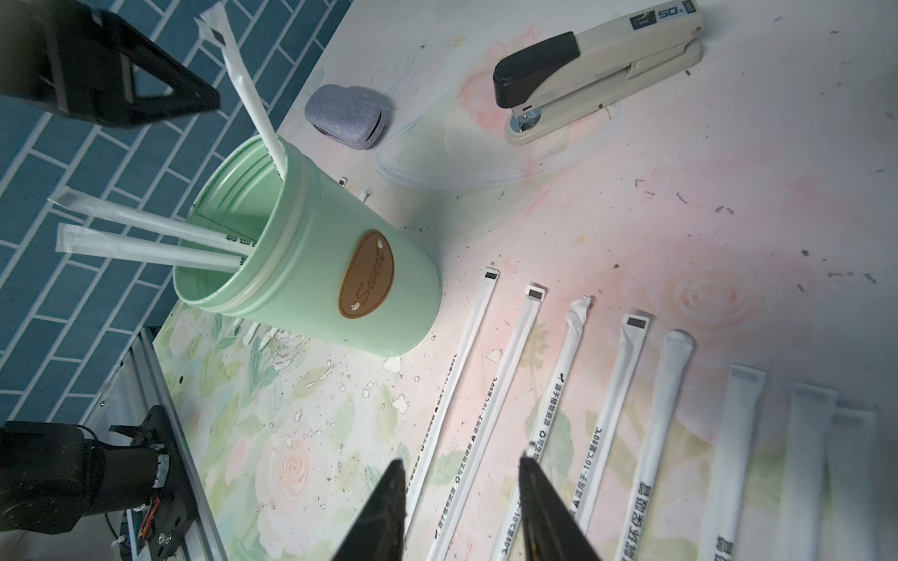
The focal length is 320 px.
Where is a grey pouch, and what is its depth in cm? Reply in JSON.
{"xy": [345, 114], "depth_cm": 40.5}
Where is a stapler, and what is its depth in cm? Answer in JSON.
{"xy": [598, 62], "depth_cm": 24.0}
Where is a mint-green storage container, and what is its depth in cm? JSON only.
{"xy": [311, 271], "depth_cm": 17.8}
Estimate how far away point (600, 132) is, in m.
0.263
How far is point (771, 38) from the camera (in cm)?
22.2
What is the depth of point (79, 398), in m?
0.561
